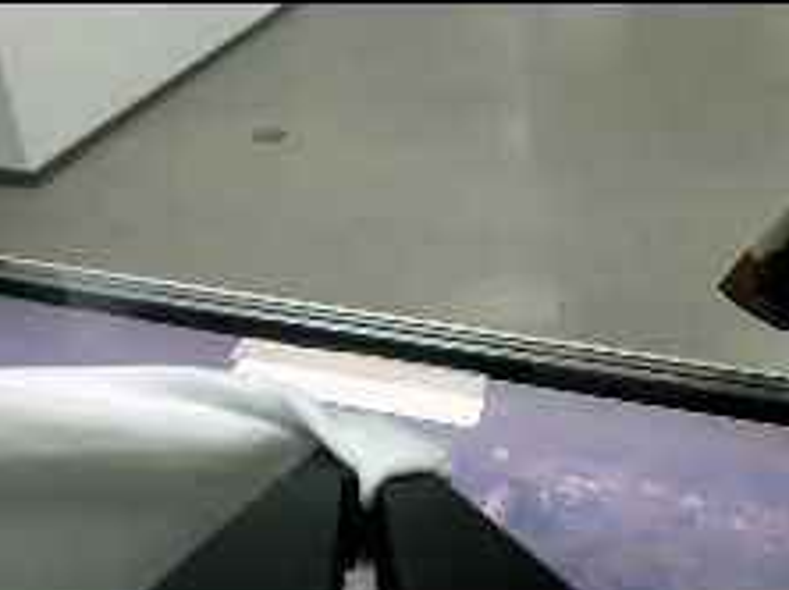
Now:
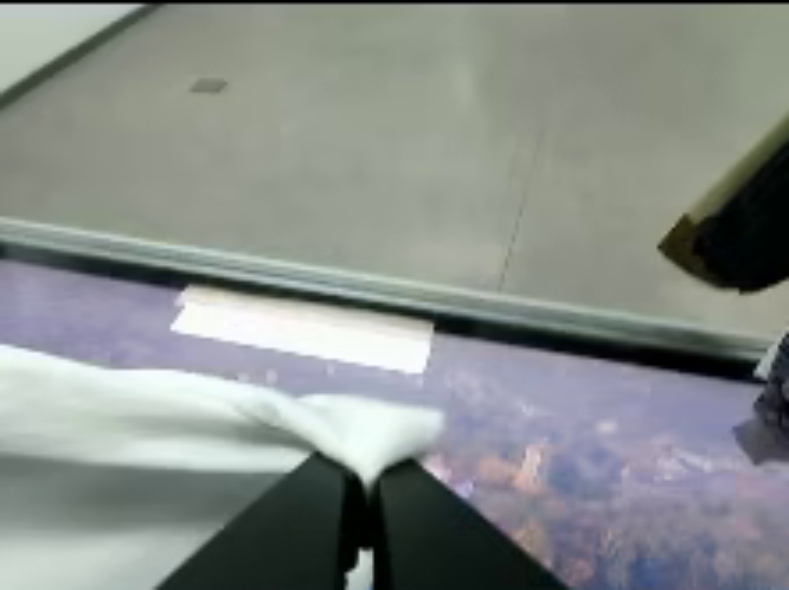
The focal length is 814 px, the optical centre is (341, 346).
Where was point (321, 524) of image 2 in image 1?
on the gripper
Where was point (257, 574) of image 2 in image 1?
on the gripper
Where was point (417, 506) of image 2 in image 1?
on the gripper
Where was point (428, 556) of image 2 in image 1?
on the gripper
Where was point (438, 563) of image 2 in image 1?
on the gripper
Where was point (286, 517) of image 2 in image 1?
on the gripper
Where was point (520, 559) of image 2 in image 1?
on the gripper
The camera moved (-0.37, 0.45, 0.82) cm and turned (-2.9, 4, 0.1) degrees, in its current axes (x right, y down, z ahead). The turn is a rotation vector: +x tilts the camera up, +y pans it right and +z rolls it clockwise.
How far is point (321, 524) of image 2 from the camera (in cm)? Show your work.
Same point in image 1: it moves with the camera, so can't triangulate
Depth by eye ~ 11.8 cm
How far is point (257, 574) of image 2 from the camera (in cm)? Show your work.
Same point in image 1: it moves with the camera, so can't triangulate
Depth by eye ~ 10.1 cm
